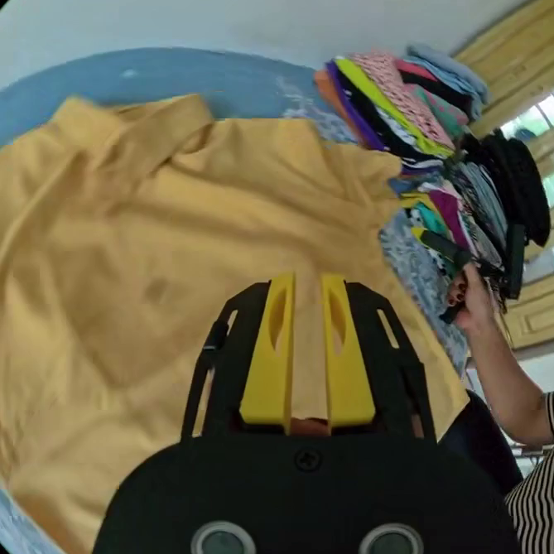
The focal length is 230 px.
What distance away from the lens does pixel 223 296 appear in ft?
0.877

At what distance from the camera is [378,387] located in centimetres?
6.4

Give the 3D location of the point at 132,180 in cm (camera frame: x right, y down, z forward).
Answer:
(-17.8, -11.5, 24.3)

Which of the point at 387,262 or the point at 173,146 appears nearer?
the point at 173,146

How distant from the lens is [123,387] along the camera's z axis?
0.633 ft

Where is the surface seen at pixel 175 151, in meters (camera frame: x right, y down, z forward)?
(-0.142, -0.170, 0.281)

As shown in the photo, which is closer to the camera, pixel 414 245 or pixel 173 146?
pixel 173 146

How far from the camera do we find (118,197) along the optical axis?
0.243 meters

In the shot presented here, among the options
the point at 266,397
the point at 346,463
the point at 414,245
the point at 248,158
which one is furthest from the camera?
the point at 414,245

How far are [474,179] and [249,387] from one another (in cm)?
99.5

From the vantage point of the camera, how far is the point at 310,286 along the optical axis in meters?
0.311

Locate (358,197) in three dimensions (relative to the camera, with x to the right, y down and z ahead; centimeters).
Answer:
(15.4, -15.6, 42.1)

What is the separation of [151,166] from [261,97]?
1.145ft

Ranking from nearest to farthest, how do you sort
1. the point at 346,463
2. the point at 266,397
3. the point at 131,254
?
the point at 346,463 < the point at 266,397 < the point at 131,254

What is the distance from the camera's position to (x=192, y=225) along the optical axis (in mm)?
276

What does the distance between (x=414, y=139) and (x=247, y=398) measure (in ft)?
2.059

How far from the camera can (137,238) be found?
0.245 meters

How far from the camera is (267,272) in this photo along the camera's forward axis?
28.9 centimetres

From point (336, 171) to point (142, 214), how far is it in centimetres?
35.8

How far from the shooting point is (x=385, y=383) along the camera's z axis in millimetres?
65

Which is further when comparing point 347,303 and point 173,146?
point 173,146

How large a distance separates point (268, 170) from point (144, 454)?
15.92 inches

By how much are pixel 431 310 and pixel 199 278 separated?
45.0 centimetres
